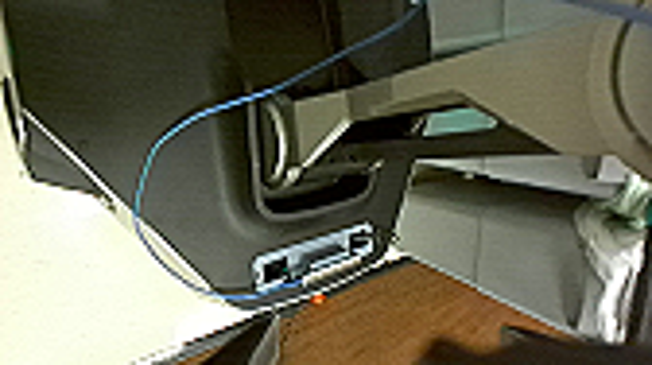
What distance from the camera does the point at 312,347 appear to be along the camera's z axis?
1.027m

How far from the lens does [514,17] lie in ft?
2.420

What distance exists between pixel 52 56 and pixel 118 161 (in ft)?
0.400

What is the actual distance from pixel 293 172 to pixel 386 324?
95.9cm

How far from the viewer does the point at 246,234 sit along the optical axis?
47.9cm

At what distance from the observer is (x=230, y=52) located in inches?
17.85

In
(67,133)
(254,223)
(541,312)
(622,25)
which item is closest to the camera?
(622,25)

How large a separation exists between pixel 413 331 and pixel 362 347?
25.2cm

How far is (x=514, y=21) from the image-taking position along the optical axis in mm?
740

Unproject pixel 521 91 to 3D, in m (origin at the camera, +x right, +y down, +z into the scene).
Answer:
(0.118, -0.055, 0.213)

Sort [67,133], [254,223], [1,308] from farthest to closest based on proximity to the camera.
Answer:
[1,308]
[254,223]
[67,133]

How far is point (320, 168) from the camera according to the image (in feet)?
1.429

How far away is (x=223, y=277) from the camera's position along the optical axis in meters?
0.466

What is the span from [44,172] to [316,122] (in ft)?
1.079

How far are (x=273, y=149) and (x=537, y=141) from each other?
0.287 m

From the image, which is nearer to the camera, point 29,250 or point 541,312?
point 29,250

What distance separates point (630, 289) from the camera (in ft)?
2.033

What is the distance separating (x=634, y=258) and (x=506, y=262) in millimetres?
246

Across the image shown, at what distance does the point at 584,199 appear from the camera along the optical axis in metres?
0.777

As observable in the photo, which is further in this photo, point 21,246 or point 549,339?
point 21,246

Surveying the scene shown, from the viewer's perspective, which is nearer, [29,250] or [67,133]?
[67,133]

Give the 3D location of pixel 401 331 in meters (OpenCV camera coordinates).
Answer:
(0.271, 0.536, 1.262)

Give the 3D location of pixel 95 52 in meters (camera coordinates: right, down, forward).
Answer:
(-0.251, -0.142, 0.383)
